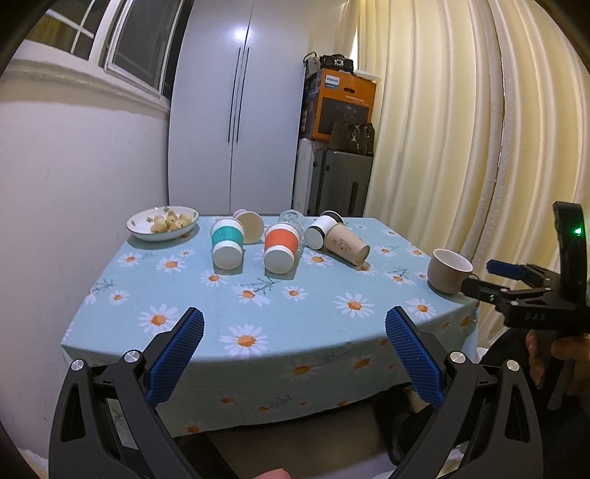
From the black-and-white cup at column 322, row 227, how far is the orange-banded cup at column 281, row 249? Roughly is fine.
~15 cm.
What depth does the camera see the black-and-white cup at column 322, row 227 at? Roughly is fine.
~52 cm.
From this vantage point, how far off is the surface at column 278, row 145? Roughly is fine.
~163 cm.
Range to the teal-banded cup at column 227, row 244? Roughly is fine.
~39 cm.
